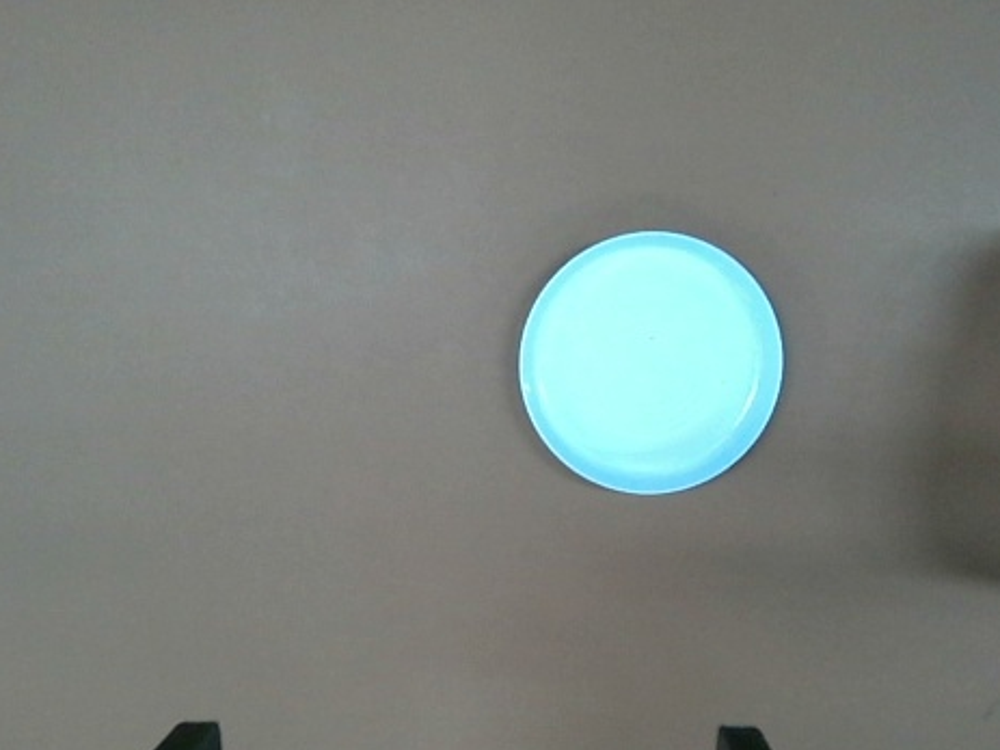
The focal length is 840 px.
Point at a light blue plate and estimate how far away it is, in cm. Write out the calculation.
Pixel: (651, 351)
Opposite edges: (521, 363), (782, 363)
Size in pixels = 782 - 521 = 261 px
Physical size: about 18.5 cm
Depth = focal length * physical size / size in pixels = 840 * 18.5 / 261 = 59.5 cm
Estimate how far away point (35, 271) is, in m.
0.631
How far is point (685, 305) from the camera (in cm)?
59.9
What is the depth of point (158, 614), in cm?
66.6
